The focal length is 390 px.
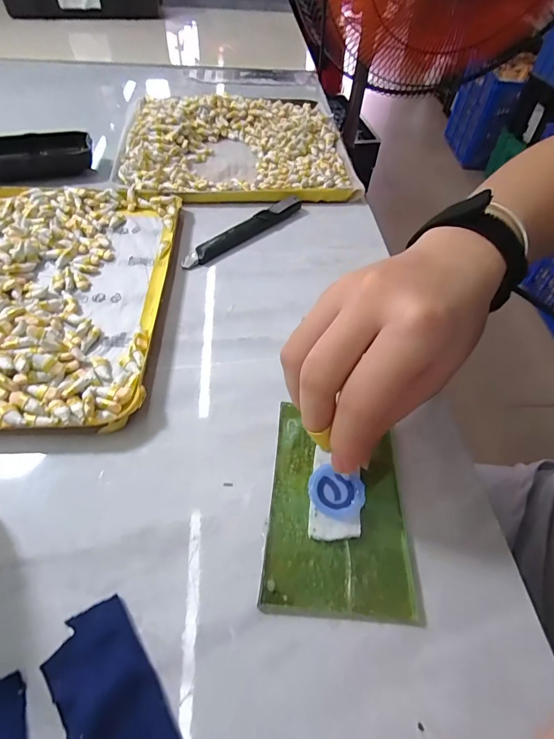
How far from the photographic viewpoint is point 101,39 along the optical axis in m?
0.706

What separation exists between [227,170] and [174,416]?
11.76 inches

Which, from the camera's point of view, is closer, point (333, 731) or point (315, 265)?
point (333, 731)

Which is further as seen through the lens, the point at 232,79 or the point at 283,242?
the point at 232,79

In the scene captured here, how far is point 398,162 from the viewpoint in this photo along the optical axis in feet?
5.647

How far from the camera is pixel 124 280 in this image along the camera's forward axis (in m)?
0.295

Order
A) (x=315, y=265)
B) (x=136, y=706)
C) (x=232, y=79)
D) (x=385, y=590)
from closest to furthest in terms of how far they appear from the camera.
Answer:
(x=136, y=706) < (x=385, y=590) < (x=315, y=265) < (x=232, y=79)

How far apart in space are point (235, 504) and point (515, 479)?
13.05 inches

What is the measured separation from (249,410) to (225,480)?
1.79 inches

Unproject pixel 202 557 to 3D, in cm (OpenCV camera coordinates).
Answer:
(-3.5, 8.9, 18.5)

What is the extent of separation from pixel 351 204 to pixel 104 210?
231 millimetres

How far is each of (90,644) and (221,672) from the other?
54mm

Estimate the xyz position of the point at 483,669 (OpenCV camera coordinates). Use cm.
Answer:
(8.5, 12.4, 16.4)

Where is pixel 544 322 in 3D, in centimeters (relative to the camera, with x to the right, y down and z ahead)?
(87.6, -15.6, 129.3)

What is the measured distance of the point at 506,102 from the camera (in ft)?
5.720

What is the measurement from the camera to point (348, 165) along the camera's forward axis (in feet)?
1.337

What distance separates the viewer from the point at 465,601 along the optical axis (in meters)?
0.180

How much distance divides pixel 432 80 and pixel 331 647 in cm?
86.2

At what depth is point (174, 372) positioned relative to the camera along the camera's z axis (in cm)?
24.9

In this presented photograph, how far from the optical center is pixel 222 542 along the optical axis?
190mm

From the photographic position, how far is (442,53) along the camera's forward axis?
628 mm

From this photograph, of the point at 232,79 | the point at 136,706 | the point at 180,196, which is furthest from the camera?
the point at 232,79

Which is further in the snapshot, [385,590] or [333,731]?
[385,590]
